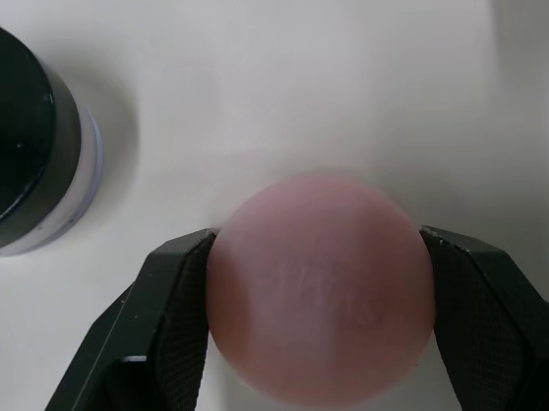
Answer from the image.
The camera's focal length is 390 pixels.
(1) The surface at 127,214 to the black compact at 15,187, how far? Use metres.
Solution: 0.030 metres
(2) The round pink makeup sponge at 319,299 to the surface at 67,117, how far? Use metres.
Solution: 0.069 metres
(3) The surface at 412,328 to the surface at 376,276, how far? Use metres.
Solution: 0.013 metres
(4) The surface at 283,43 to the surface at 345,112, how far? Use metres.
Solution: 0.028 metres
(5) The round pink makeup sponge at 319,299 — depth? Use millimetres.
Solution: 74 millimetres
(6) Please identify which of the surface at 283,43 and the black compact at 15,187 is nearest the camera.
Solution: The black compact at 15,187
